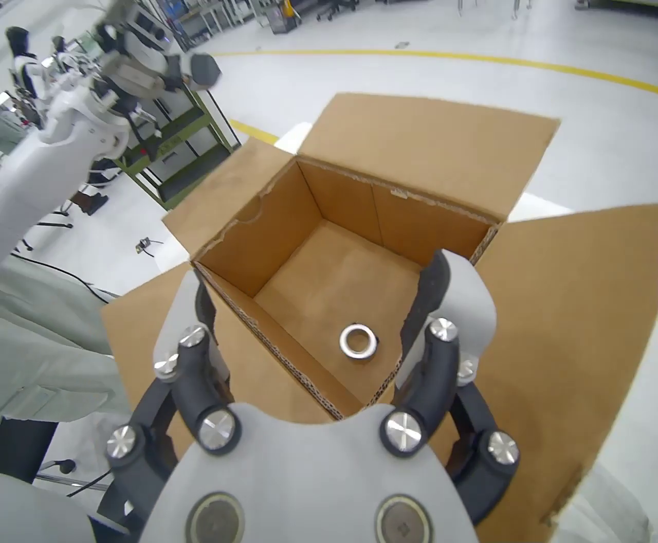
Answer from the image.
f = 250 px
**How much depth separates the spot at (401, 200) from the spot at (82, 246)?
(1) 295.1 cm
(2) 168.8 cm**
2

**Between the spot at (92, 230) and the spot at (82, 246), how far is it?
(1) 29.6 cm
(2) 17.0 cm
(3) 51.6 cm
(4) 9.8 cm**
2

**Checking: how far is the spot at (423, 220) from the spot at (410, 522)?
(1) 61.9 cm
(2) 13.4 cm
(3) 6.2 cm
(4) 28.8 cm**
4

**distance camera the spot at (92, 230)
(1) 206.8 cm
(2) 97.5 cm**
1

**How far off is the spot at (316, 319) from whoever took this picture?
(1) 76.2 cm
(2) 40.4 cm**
2

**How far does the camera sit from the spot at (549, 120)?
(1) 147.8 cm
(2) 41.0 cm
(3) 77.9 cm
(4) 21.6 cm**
4

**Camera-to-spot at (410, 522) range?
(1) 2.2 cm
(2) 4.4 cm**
2

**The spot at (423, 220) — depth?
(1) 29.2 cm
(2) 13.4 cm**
1

